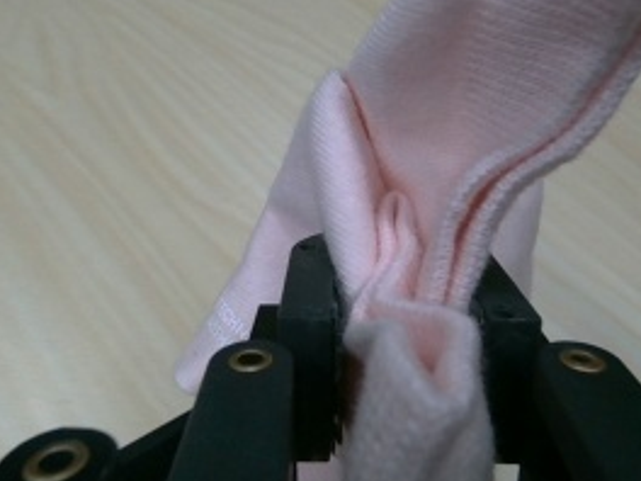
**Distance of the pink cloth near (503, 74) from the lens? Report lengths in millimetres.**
Approximately 78 millimetres.

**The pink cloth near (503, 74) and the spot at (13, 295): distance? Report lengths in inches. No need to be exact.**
About 9 inches apart.

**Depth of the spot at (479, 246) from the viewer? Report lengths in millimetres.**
It's roughly 83 millimetres from the lens.

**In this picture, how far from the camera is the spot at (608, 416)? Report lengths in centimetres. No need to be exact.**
About 6 centimetres.

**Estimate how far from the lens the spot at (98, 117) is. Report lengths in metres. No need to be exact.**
0.29 metres or so.

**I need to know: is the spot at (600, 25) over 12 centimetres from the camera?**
nope

